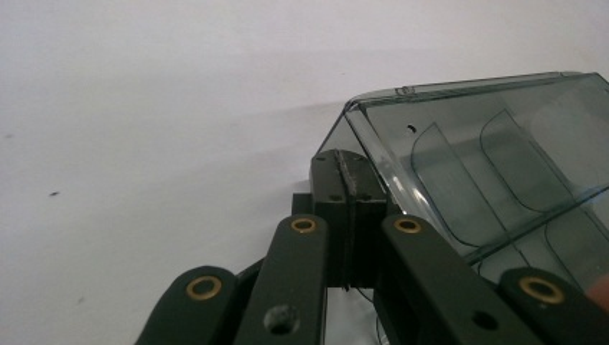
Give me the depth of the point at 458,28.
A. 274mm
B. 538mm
A
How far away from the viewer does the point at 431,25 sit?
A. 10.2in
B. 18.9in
A
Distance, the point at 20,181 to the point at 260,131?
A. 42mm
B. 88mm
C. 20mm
B
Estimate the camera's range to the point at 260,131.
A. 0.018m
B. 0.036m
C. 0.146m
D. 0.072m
C
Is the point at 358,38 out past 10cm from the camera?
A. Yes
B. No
A
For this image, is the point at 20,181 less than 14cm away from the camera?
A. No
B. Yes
B
